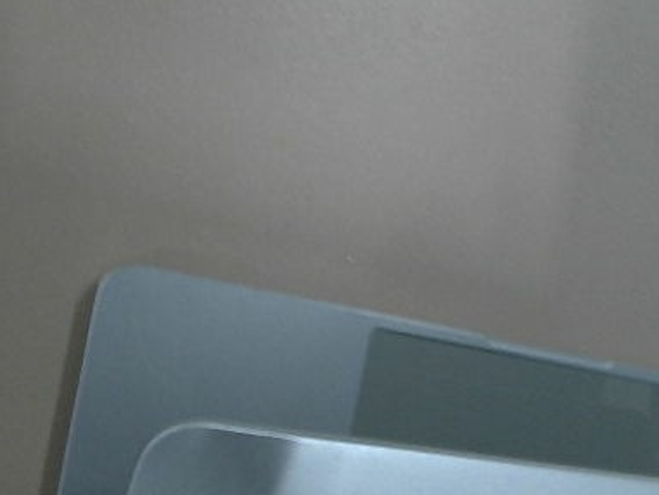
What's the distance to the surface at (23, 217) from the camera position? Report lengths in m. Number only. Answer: 0.223
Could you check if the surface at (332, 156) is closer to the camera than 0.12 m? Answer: No.
